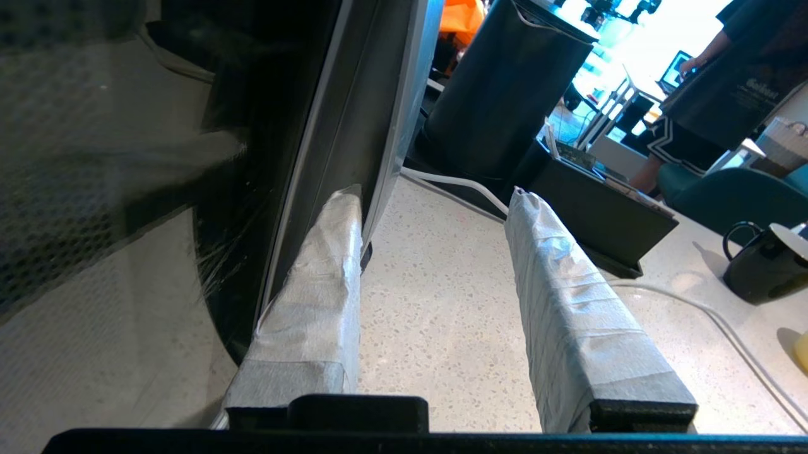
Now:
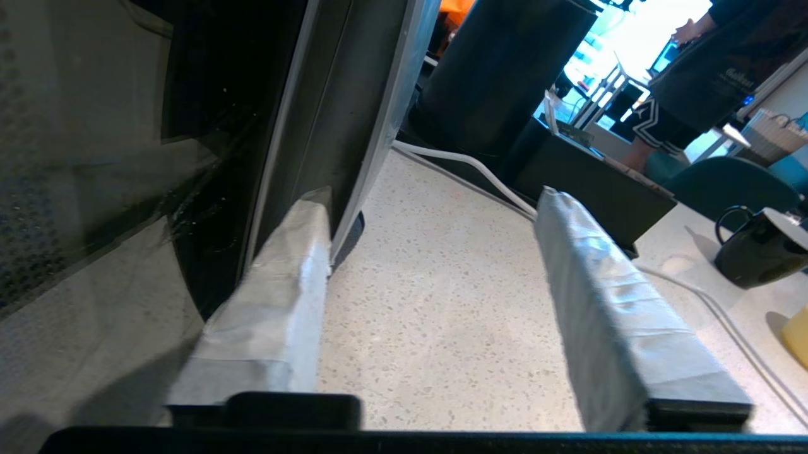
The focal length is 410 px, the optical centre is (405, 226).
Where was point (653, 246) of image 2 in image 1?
[658, 264]
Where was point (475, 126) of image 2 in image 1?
[478, 151]
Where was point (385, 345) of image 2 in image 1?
[392, 367]
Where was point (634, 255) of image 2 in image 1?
[637, 273]
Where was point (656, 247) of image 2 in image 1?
[662, 264]
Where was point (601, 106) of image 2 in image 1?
[611, 118]
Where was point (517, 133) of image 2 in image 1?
[520, 157]
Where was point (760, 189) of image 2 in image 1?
[774, 200]
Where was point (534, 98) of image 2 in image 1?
[534, 124]
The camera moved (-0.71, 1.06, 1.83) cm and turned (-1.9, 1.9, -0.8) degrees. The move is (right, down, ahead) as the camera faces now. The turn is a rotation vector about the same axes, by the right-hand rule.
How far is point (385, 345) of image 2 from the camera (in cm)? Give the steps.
Match in image 1: (392, 367)
Lens distortion: small
Corrected for the turn = (392, 367) rotated by (1.9, -1.9, 0.8) degrees = (377, 352)
Shift in x = 377 - 385 = -8 px, too small to triangulate
Estimated depth ≈ 28.1 cm
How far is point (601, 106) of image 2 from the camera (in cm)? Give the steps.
Match in image 1: (611, 118)
Lens distortion: small
Corrected for the turn = (611, 118) rotated by (1.9, -1.9, 0.8) degrees = (598, 108)
Shift in x = 598 - 601 = -3 px, too small to triangulate
Estimated depth ≈ 238.5 cm
